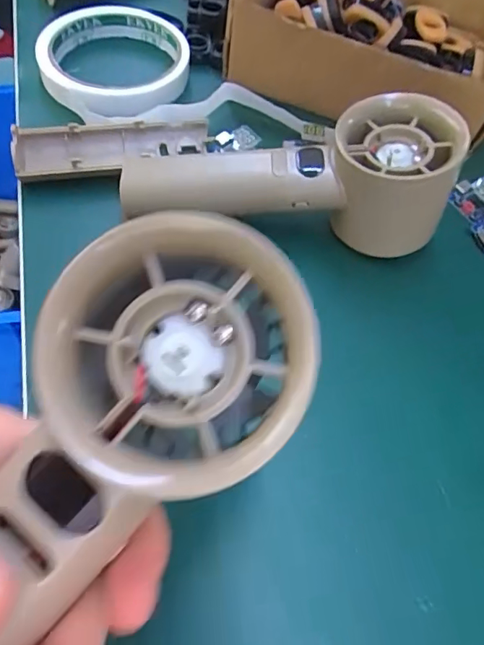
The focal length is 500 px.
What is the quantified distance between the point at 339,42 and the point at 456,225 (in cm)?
12.0

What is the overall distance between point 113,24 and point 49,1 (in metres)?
0.056

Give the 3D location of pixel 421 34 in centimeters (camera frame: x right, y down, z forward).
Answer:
(12.4, -19.9, 34.6)

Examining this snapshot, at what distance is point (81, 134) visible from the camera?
0.896 ft

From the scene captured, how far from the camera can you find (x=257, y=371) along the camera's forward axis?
10.9 cm

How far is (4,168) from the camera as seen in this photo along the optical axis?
37.13 inches

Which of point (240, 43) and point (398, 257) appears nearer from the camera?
point (398, 257)

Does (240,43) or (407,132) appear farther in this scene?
(240,43)

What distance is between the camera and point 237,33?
0.969 ft

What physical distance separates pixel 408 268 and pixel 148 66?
0.225 metres

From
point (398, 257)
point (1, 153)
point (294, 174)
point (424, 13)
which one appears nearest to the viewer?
point (294, 174)

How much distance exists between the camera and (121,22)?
1.076 ft

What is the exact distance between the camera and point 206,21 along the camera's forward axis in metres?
0.338

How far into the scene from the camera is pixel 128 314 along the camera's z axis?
0.113 meters

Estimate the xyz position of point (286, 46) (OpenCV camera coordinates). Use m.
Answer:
(0.025, -0.157, 0.285)

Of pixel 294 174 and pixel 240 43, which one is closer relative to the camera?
pixel 294 174

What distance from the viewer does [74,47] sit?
32.5 centimetres

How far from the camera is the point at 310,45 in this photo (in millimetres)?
282

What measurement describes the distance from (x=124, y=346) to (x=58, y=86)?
0.242m

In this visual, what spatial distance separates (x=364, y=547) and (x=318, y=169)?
16.6 centimetres

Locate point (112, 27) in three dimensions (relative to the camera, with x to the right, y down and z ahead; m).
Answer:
(-0.085, -0.195, 0.329)

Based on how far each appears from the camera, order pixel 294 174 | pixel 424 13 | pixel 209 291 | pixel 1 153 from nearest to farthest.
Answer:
pixel 209 291 → pixel 294 174 → pixel 424 13 → pixel 1 153

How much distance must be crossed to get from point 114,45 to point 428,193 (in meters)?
0.245
